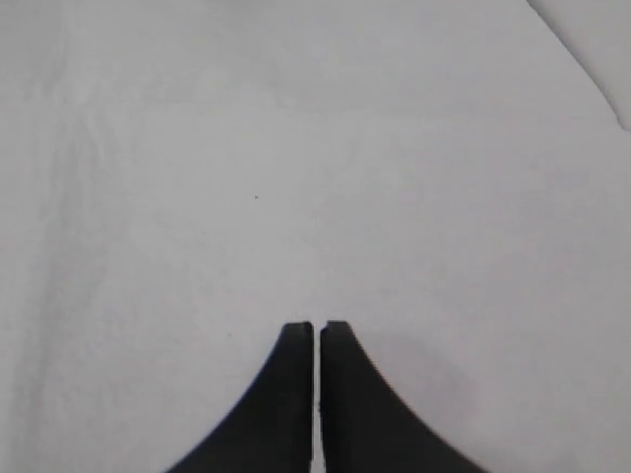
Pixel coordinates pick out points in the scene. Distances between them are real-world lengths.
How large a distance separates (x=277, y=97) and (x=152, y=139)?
0.293ft

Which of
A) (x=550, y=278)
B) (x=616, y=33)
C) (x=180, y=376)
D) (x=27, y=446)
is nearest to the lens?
(x=27, y=446)

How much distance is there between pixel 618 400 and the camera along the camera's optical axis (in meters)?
0.260

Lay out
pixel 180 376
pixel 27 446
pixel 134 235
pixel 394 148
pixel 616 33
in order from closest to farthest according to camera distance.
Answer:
pixel 27 446 < pixel 180 376 < pixel 134 235 < pixel 394 148 < pixel 616 33

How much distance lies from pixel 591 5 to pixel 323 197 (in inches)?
14.70

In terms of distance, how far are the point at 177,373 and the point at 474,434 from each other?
0.128 m

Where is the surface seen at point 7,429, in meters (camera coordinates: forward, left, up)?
(0.196, 0.110, -0.069)

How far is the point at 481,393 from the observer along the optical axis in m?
0.246

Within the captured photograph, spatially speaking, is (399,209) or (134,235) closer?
(134,235)

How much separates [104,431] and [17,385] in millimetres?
37

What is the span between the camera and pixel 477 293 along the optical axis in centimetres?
28.1

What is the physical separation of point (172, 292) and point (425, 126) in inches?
8.18

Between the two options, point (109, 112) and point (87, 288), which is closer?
point (87, 288)

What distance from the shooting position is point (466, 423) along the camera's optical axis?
236 mm

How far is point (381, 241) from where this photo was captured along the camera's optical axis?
0.288m

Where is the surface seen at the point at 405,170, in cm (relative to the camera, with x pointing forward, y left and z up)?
(32.8, -5.6, 4.1)

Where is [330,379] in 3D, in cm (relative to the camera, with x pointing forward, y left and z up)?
(10.1, -0.3, -2.7)

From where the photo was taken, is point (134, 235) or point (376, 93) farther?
point (376, 93)

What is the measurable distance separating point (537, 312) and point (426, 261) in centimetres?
6.2

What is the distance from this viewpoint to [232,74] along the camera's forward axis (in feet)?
1.145

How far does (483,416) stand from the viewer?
24.0 cm

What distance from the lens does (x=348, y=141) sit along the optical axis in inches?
13.11

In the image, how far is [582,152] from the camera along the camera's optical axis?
15.03 inches
